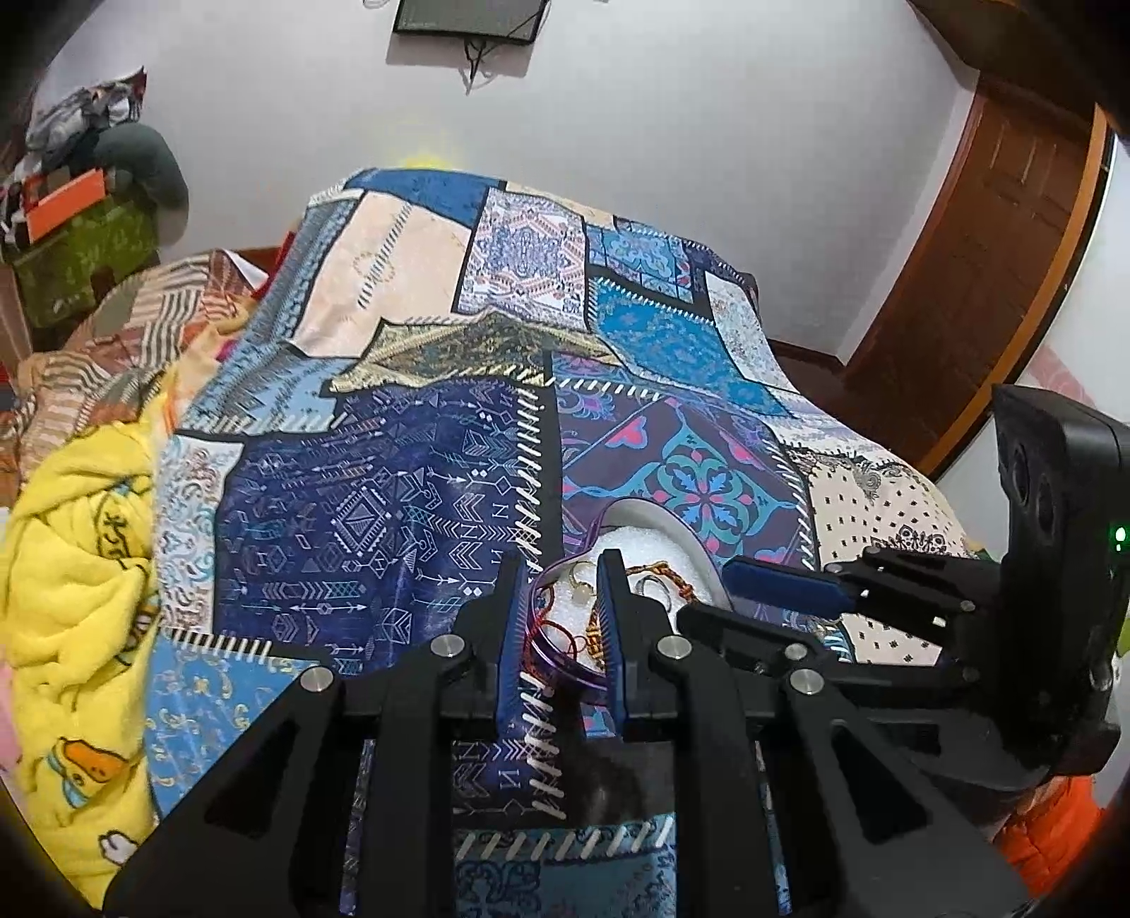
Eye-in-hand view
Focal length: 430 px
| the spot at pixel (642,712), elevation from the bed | 112 millimeters |
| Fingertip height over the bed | 68 millimeters |
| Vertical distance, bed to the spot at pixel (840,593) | 81 millimeters |
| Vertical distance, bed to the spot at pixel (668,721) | 112 millimeters |
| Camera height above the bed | 184 millimeters |
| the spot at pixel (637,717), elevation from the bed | 111 millimeters |
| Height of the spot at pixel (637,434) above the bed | 0 millimeters |
